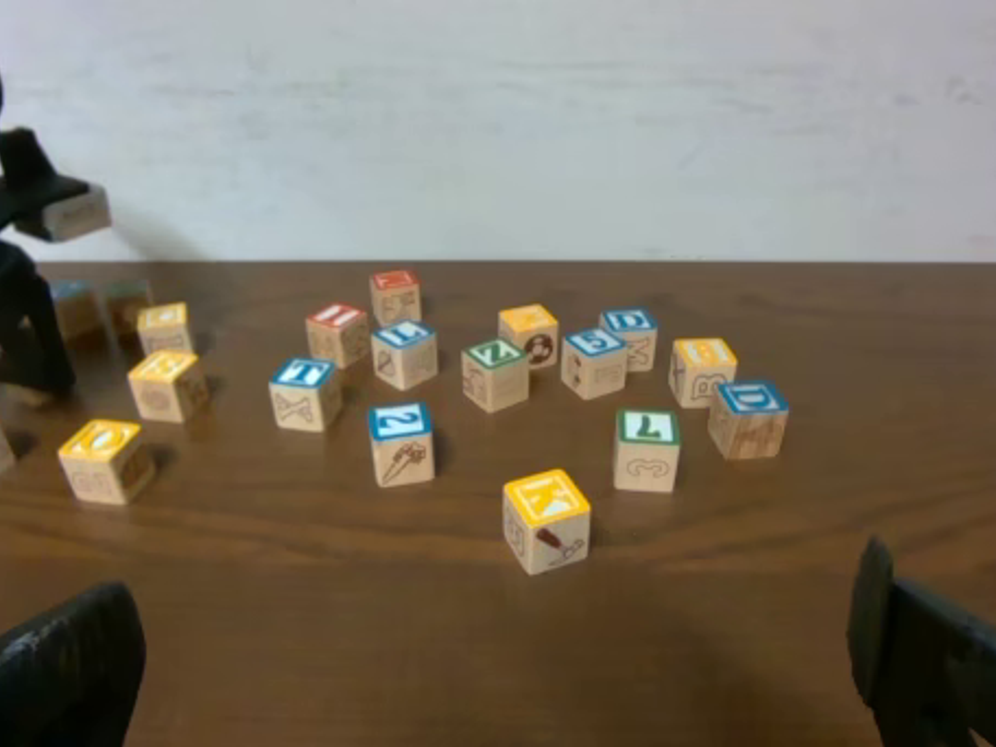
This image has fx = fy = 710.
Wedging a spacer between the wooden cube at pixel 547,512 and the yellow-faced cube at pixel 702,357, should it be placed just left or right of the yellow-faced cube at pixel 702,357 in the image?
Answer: Left
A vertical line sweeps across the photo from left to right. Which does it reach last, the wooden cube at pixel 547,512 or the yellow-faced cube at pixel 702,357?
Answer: The yellow-faced cube
